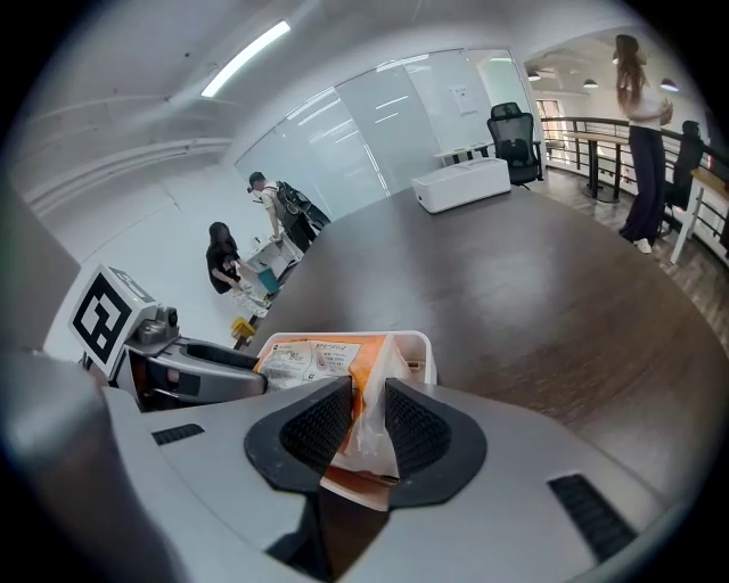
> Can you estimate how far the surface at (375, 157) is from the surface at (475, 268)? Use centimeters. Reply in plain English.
The distance separating the surface at (475, 268) and the surface at (375, 157) is roughly 289 centimetres.
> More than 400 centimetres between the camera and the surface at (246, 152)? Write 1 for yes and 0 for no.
0
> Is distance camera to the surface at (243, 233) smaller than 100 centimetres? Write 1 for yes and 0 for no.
0
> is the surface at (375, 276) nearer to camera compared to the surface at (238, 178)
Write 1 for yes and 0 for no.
1
